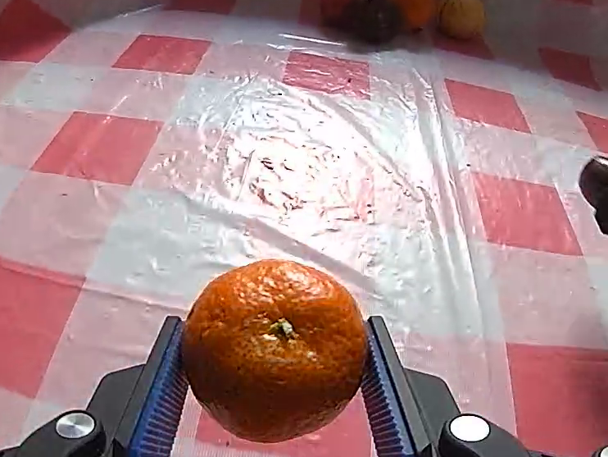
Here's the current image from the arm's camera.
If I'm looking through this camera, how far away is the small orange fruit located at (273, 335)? 9.9 centimetres
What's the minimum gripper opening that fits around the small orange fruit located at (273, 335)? 4.0 centimetres
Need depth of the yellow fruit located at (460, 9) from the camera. 39.4 centimetres
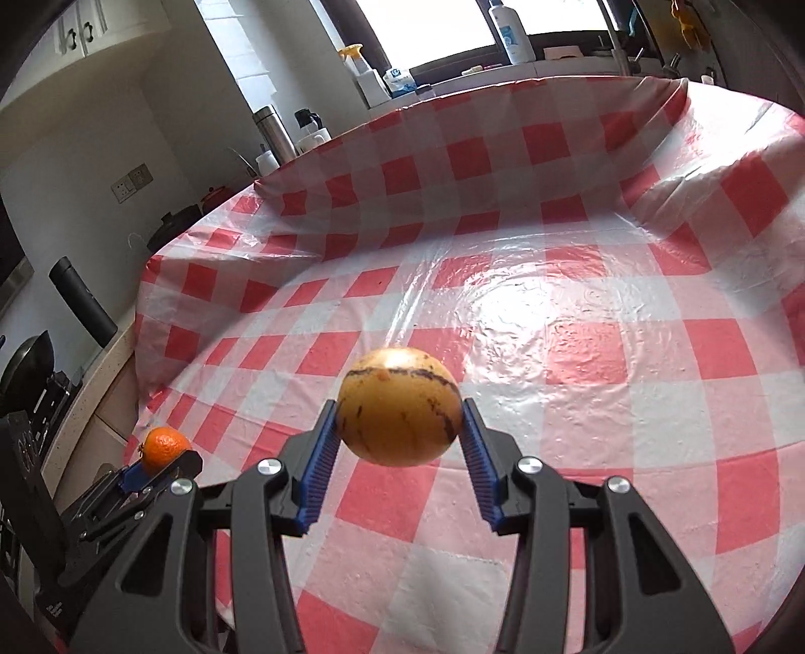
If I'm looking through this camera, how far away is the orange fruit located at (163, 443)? 15.1 centimetres
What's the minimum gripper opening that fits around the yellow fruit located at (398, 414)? 4.3 centimetres
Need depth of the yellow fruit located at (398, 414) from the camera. 9.6 centimetres
